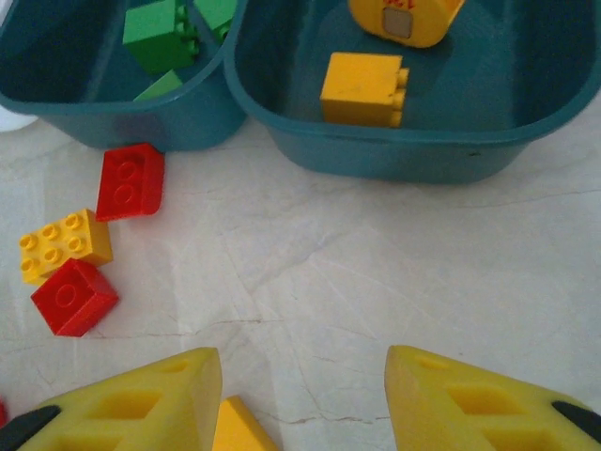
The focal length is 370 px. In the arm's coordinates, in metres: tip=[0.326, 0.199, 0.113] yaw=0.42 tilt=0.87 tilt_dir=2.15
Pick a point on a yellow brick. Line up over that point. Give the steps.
Yellow brick: pixel (239, 430)
Where the gripper would land: (338, 372)
Error right in the picture: about -0.045 m
Error up in the picture: about -0.026 m
Picture right, in the arm's axes = (cos(yaw), sin(yaw)) = (cos(0.42), sin(0.42)) = (0.913, 0.408)
Picture up, in the arm's axes = (-sin(yaw), cos(yaw)) = (-0.408, 0.913)
Move = error right * picture right + error up * picture up = -0.045 * (0.913, 0.408) + (-0.026) * (-0.408, 0.913) = (-0.030, -0.042) m
New position = tip + move = (0.326, 0.199) + (-0.030, -0.042) = (0.296, 0.157) m
Distance to move = sqrt((-0.030)^2 + (-0.042)^2) = 0.052 m
Lined up to begin with (within 0.02 m)? 0.052 >= 0.02, so no
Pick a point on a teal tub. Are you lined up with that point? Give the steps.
Teal tub: pixel (413, 155)
Where the gripper would land: (338, 372)
Error right in the picture: about 0.042 m
Error up in the picture: about 0.089 m
Picture right, in the arm's axes = (cos(yaw), sin(yaw)) = (cos(0.42), sin(0.42)) = (0.913, 0.408)
Picture up, in the arm's axes = (-sin(yaw), cos(yaw)) = (-0.408, 0.913)
Move = error right * picture right + error up * picture up = 0.042 * (0.913, 0.408) + 0.089 * (-0.408, 0.913) = (0.002, 0.098) m
New position = tip + move = (0.326, 0.199) + (0.002, 0.098) = (0.328, 0.297) m
Distance to move = sqrt(0.002^2 + 0.098^2) = 0.098 m
Lined up (within 0.02 m)? 0.098 >= 0.02, so no
